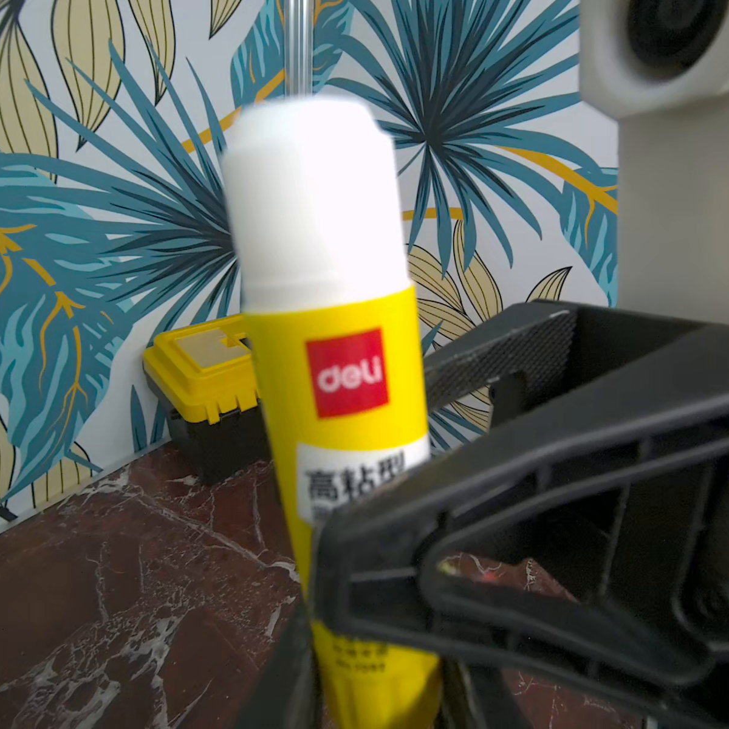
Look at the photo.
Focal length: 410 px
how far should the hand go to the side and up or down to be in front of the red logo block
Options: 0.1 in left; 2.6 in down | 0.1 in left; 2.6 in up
0.1 in left; 2.6 in up

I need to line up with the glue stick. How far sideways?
0.3 in left

